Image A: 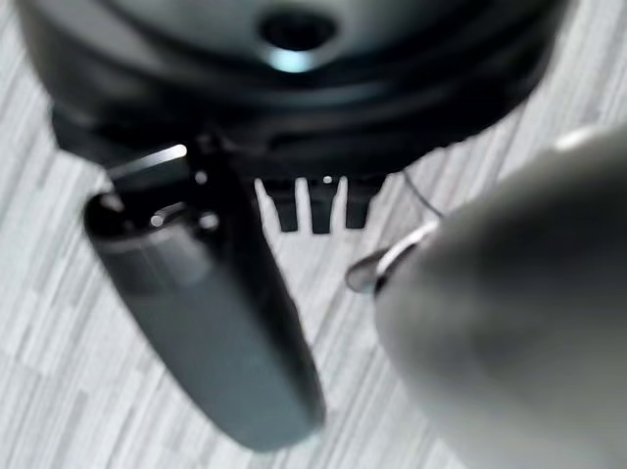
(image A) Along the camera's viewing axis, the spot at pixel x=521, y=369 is 10.1 centimeters out.
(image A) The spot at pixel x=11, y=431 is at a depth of 64.1 centimeters.
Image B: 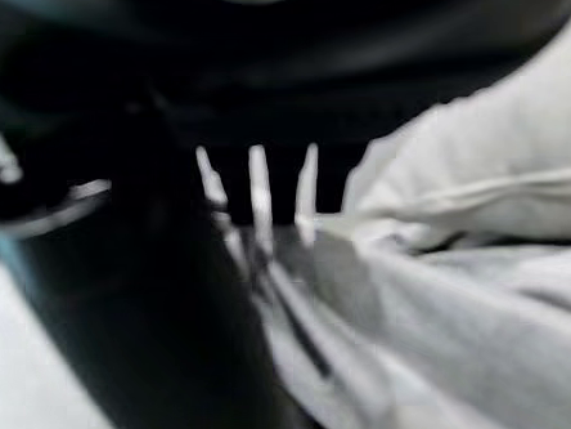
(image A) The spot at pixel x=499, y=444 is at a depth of 11.5 centimeters.
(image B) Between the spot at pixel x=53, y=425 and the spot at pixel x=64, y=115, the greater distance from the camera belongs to the spot at pixel x=53, y=425.
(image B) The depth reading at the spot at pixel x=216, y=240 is 7.7 centimeters.
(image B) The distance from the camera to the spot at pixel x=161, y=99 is 6.3 centimeters.
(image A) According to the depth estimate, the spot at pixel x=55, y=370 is 63.2 centimeters from the camera.
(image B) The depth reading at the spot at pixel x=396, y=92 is 6.4 centimeters.
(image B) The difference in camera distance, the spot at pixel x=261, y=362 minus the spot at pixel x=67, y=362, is 2.1 centimeters.
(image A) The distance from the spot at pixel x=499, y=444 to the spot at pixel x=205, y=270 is 13.2 centimeters.
